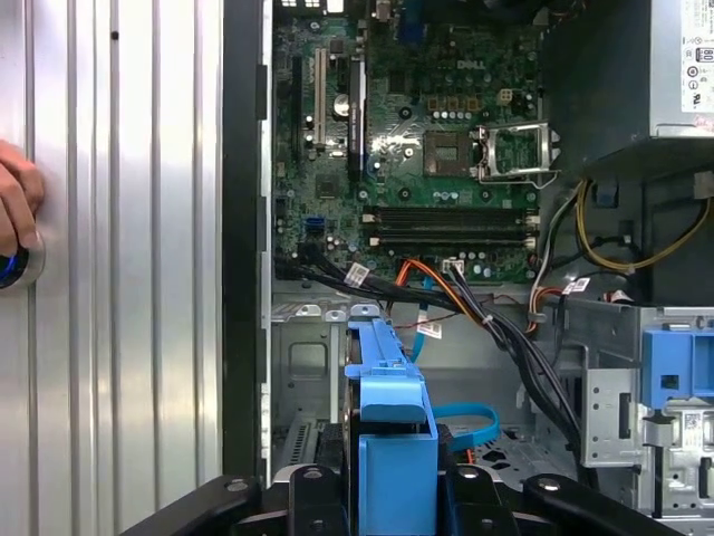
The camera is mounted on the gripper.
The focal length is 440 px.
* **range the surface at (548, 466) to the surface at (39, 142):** 546 mm
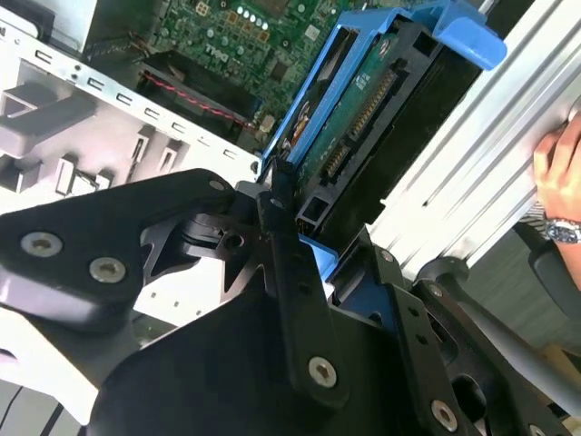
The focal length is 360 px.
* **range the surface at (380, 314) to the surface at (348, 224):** 39 mm
